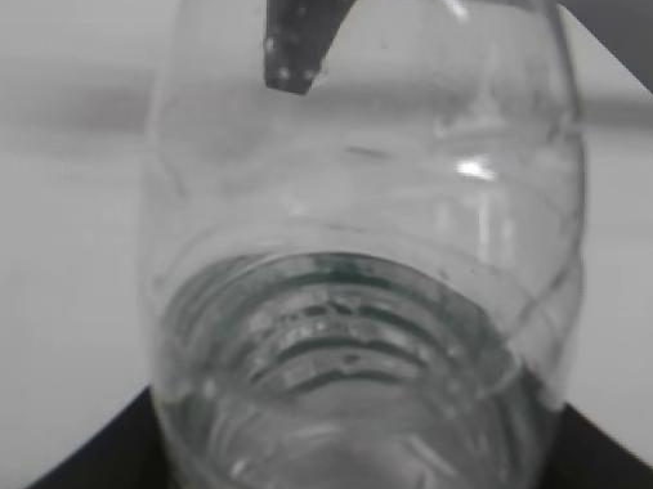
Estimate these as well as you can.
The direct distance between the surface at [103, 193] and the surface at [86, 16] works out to 26 centimetres.
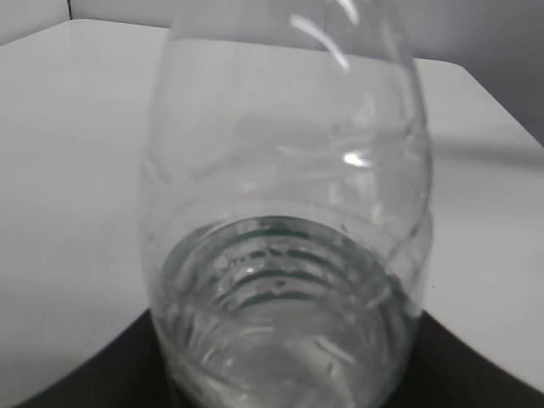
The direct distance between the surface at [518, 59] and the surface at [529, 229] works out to 46 centimetres.
